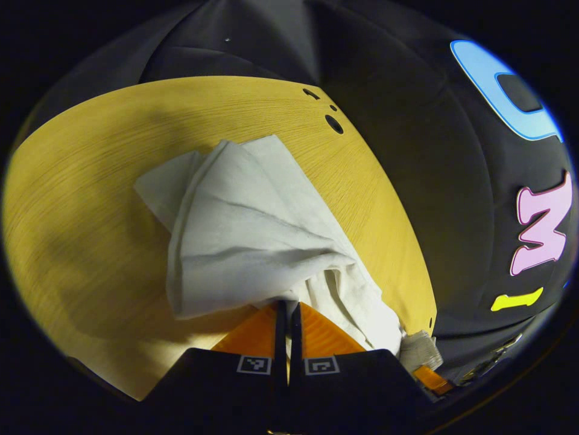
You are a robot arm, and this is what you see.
Q1. Say the depth of the spot at (348, 305).
A1. 173 mm

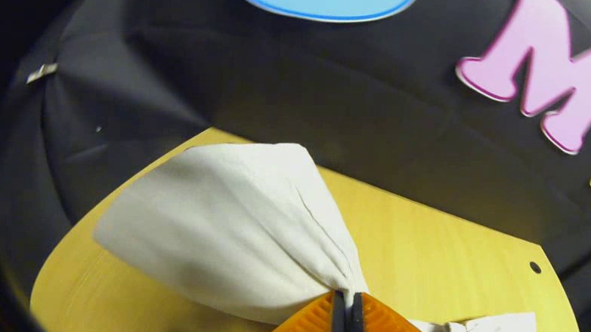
Q2. Say the depth of the spot at (258, 304).
A2. 123 mm

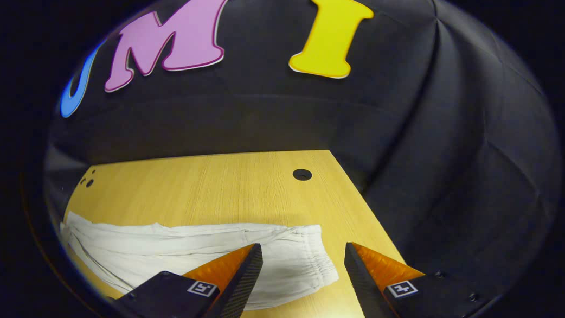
Q3. Say the depth of the spot at (203, 110).
A3. 441 mm

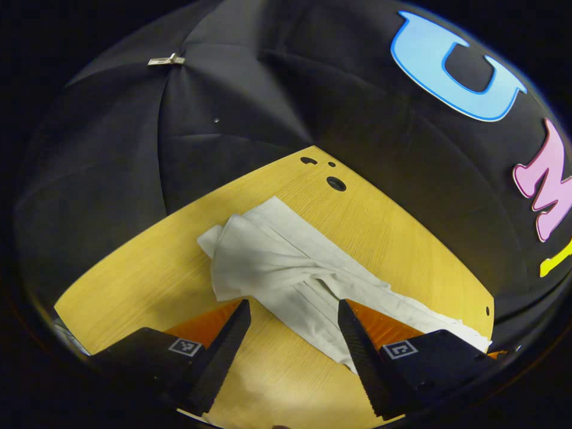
Q4. Say the depth of the spot at (205, 239).
A4. 228 mm

